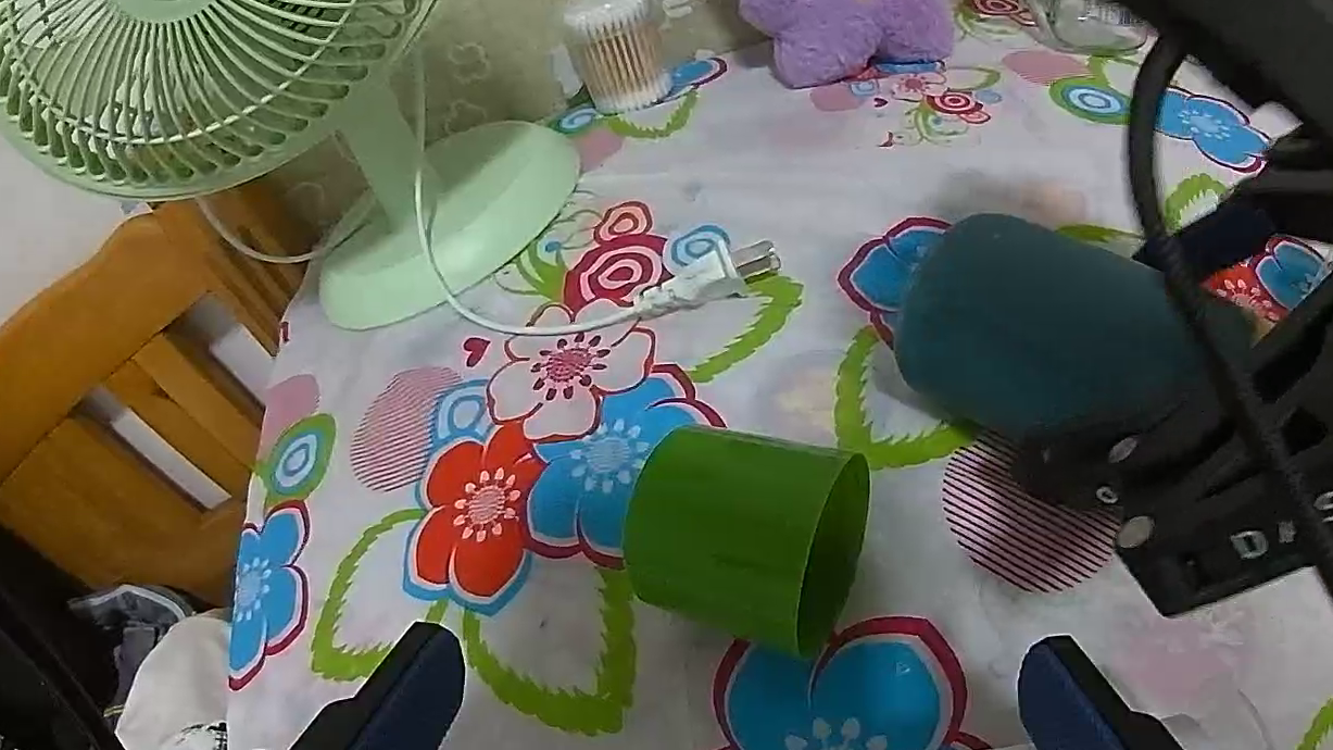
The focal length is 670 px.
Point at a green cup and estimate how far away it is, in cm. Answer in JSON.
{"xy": [747, 540], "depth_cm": 14.4}
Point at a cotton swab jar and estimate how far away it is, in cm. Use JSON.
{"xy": [617, 46], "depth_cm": 35.2}
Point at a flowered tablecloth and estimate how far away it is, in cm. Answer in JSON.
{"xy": [818, 160], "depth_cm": 30.6}
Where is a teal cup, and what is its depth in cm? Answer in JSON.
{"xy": [1025, 334], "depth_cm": 16.1}
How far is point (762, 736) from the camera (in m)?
0.162
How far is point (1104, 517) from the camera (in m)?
0.173
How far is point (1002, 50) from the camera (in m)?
0.353
